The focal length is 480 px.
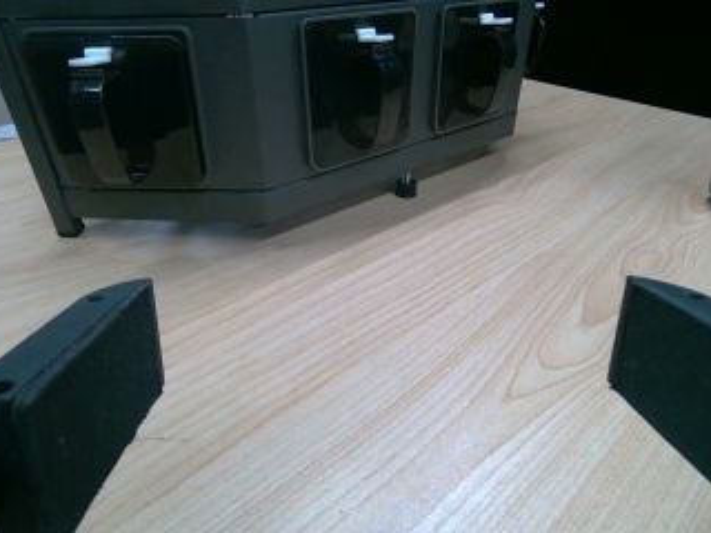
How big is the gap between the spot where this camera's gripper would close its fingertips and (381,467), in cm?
7.4

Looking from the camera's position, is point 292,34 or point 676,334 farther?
point 292,34

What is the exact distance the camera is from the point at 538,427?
0.580 feet

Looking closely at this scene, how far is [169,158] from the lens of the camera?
0.748 ft

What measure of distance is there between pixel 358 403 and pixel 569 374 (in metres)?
0.088

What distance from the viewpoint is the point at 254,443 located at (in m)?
0.165

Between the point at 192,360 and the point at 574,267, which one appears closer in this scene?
the point at 192,360

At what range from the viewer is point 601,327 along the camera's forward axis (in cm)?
22.6

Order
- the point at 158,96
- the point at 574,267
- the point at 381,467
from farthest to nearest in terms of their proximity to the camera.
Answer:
the point at 574,267
the point at 158,96
the point at 381,467

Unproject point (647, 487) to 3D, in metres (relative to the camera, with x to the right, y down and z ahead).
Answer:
(0.094, 0.071, 0.158)

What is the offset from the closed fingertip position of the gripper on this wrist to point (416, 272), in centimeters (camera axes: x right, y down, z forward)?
(2.8, -0.5, 14.4)

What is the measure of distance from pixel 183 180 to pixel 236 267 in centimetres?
5.2

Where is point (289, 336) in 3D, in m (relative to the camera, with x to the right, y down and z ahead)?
(-0.029, 0.031, 0.211)

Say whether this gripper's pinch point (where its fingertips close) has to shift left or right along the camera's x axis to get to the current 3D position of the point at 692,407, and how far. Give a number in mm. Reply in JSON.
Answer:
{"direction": "right", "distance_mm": 50}

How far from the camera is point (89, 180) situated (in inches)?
9.44

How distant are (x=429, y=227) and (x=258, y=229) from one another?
0.104 m

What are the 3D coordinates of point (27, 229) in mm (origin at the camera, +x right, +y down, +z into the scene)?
(-195, -22, 277)

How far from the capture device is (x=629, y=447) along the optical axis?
17.1 cm

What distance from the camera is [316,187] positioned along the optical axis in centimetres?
26.5

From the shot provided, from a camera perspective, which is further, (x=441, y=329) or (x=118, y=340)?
(x=441, y=329)

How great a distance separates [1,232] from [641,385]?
12.69 inches

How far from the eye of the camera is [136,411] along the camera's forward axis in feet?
0.273

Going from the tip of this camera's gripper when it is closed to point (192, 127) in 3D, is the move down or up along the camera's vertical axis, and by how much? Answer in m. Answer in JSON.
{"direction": "up", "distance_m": 0.071}

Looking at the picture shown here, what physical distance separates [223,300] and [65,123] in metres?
0.110

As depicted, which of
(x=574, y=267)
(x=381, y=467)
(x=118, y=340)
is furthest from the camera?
(x=574, y=267)

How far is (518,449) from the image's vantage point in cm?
16.8

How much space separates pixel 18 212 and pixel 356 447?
0.882ft
